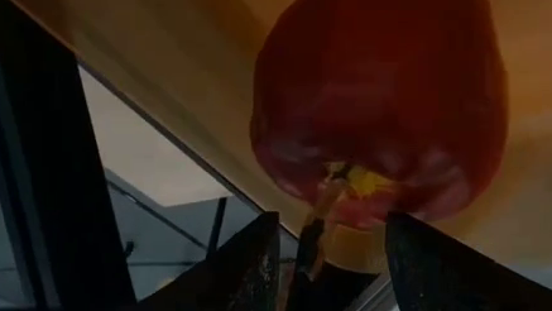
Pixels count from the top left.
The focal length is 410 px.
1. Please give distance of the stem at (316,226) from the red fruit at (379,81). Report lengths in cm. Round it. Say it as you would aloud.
four centimetres
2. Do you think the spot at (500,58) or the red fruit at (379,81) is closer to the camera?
the red fruit at (379,81)
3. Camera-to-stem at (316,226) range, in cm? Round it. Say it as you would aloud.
ten centimetres
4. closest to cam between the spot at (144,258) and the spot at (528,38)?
the spot at (528,38)
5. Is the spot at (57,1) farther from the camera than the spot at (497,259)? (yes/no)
no
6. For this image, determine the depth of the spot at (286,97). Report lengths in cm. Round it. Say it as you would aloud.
ten centimetres
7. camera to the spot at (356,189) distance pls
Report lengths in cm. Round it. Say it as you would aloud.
ten centimetres
